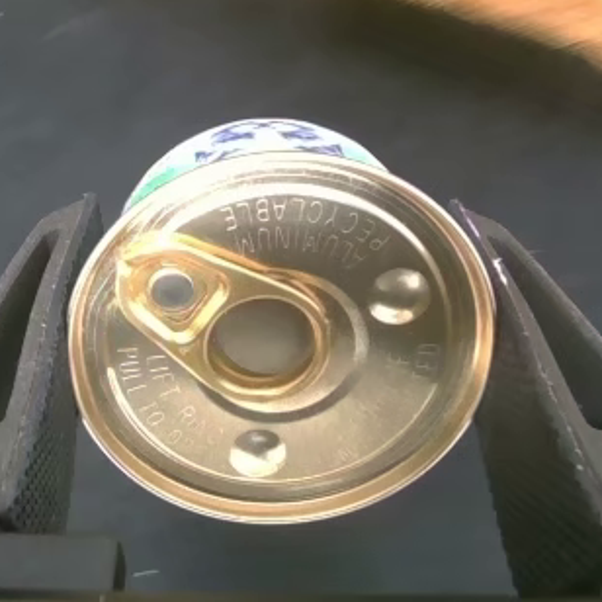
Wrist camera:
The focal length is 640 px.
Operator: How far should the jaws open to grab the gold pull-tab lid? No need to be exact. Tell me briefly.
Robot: Maybe 64 mm.
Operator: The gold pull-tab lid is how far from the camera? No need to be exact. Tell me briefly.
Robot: 98 mm, roughly.
